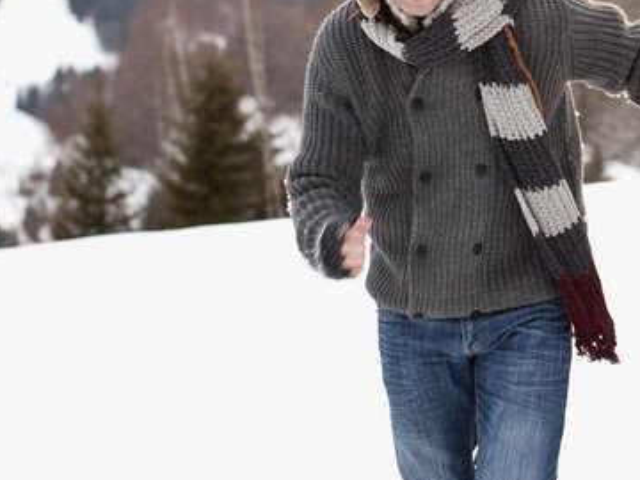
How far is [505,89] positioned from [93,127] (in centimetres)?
2936

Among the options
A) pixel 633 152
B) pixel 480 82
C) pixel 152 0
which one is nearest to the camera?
pixel 480 82

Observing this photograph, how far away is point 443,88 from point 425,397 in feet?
2.70

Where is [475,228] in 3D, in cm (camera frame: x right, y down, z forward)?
(41, -3, 288)

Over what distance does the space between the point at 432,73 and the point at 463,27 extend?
14cm

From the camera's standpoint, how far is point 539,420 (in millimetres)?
2931

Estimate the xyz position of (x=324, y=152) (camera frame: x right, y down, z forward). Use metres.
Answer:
(0.01, -0.23, 2.91)

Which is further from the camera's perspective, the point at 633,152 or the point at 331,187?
the point at 633,152

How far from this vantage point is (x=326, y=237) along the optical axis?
2709mm

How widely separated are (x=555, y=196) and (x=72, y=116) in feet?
221

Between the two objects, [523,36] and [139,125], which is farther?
[139,125]

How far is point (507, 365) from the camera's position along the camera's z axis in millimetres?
2920

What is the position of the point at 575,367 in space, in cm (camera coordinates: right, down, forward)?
(135, 68, 579)

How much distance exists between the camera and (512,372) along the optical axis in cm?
292

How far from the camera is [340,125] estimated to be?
292 cm

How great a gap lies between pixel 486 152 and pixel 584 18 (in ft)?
1.55

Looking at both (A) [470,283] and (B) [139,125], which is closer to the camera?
(A) [470,283]

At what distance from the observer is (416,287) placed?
9.59ft

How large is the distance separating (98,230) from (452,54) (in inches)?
1165

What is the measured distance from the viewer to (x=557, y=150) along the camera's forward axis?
2.90m

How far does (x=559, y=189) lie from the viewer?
9.33 ft

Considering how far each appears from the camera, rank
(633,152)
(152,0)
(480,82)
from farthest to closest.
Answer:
(152,0), (633,152), (480,82)

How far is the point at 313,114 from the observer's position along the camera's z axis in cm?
293
